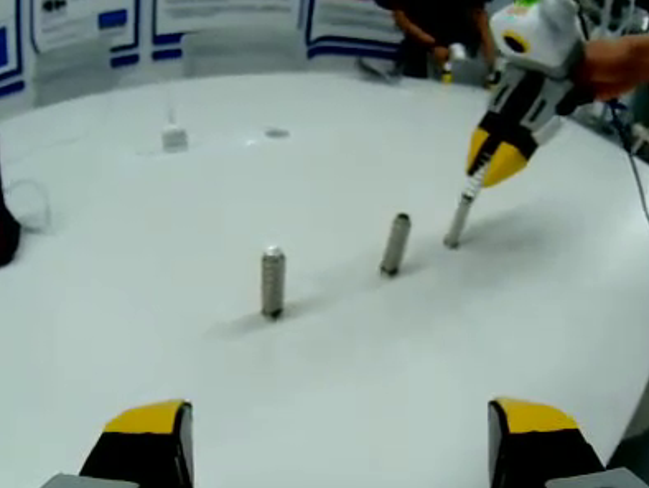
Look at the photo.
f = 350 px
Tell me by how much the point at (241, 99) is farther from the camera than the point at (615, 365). 50.9 centimeters.
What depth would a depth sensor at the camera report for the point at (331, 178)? Depth: 44.2 centimeters.
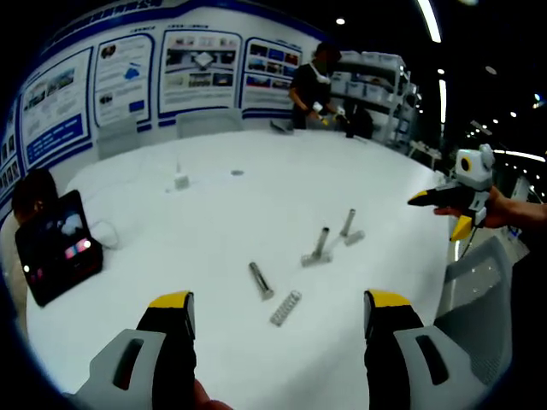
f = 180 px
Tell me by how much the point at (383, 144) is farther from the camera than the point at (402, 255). 168.2 centimeters.
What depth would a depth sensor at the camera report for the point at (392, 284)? Depth: 24.6 centimeters.
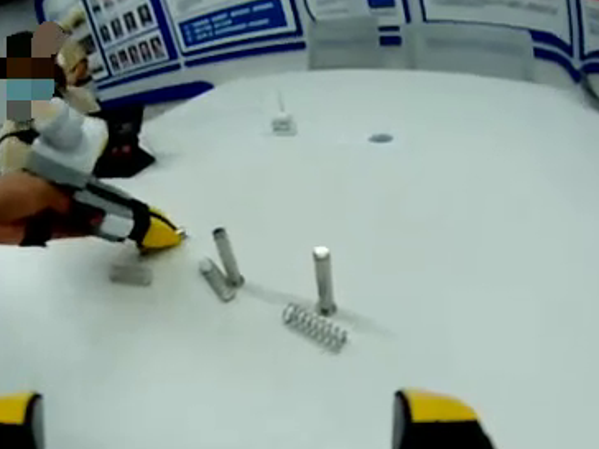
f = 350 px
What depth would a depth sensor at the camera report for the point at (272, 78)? Depth: 109.9 centimeters.
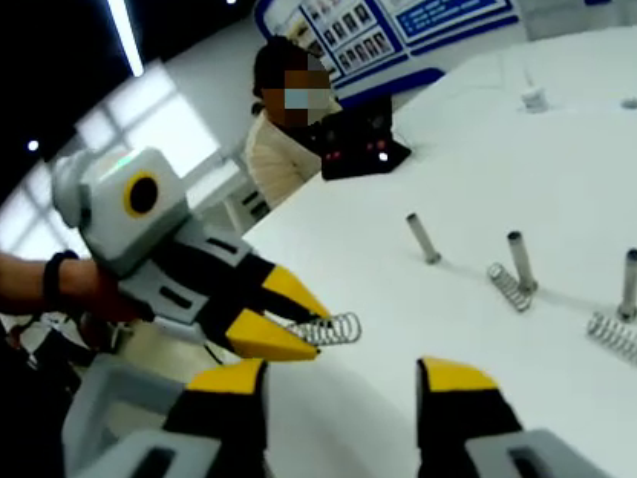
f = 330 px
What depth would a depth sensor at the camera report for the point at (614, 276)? Depth: 16.1 centimeters.
